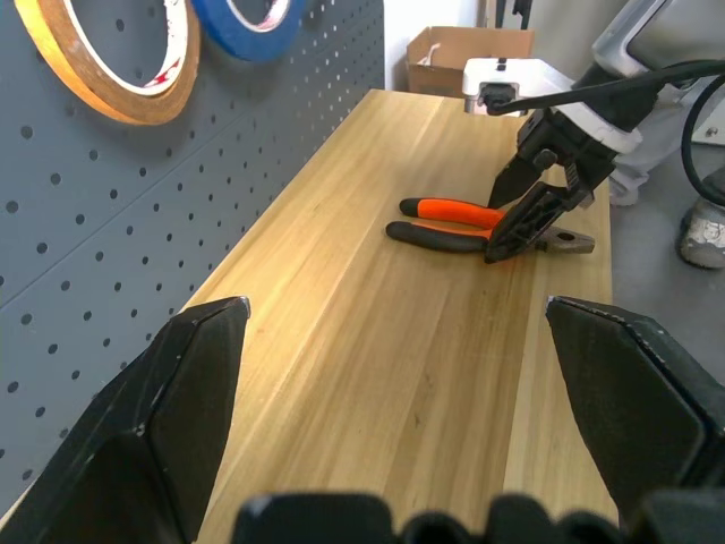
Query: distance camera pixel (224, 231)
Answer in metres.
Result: around 0.335 metres
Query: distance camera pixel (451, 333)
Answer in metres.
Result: around 0.290 metres
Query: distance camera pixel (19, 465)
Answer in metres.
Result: around 0.221 metres
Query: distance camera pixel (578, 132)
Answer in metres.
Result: around 0.266 metres
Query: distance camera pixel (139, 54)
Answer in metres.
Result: around 0.229 metres
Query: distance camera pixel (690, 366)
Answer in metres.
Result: around 0.067 metres
